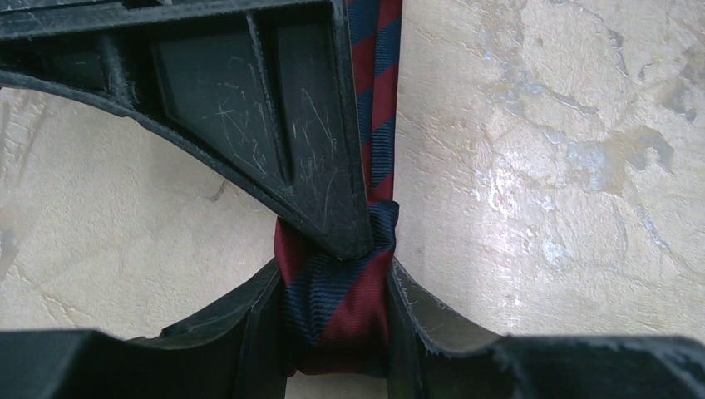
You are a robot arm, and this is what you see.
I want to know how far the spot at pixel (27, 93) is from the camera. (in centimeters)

Somewhere near 18.7 cm.

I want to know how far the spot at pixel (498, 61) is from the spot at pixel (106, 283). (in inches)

About 8.4 in, straight-line.

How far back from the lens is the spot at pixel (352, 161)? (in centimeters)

The camera is 10.3 cm from the spot at pixel (352, 161).

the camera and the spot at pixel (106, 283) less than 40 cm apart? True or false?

true

